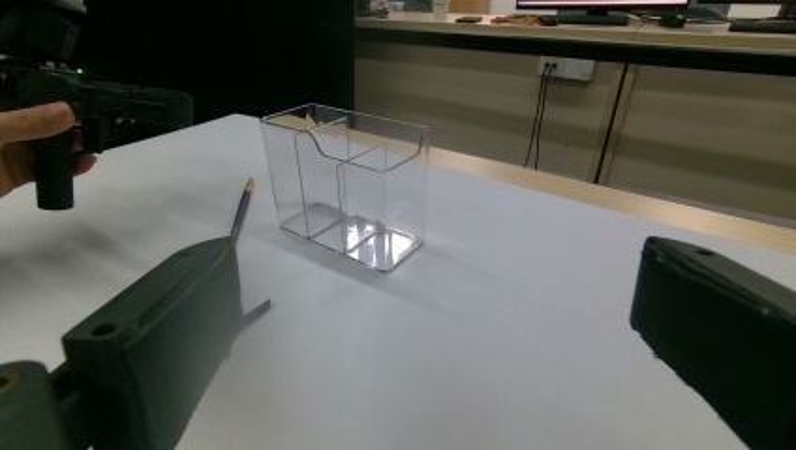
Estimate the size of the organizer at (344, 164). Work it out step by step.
Physical span ≈ 12.0 cm
Edge pixels: (340, 254), (345, 111)
Apparent span = √((345 - 340)² + (254 - 111)²) = 143 px
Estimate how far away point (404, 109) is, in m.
1.755
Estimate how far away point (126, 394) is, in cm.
5.5
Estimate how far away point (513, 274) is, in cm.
31.2
